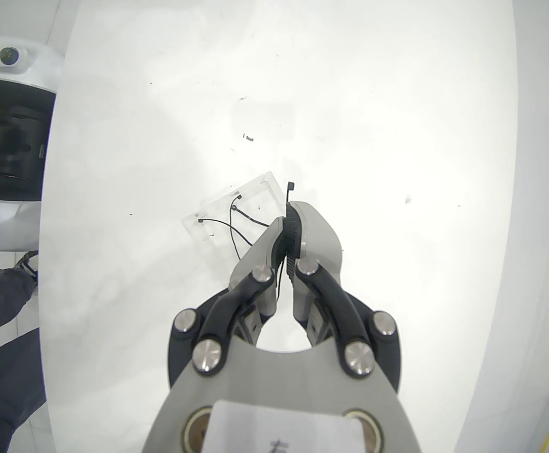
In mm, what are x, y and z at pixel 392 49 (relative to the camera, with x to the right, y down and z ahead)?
(136, -195, 228)

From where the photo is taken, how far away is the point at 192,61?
195 millimetres

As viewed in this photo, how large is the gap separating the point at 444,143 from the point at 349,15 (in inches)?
7.33

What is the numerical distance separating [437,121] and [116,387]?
0.47 m

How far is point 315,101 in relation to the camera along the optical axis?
21.5cm

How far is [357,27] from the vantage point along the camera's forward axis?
0.22m

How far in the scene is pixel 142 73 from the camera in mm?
189

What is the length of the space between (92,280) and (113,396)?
128 millimetres

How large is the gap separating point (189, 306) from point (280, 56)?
0.27 m

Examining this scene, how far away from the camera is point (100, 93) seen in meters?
0.18

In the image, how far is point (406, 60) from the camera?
9.08 inches

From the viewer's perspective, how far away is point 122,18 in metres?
0.18

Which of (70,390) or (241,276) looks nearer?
(241,276)

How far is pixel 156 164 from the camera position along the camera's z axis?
0.19 m

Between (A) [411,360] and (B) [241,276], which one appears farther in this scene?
(A) [411,360]

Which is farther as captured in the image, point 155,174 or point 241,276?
point 155,174

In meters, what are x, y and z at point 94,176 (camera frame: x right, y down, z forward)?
(-0.174, -0.038, 0.186)
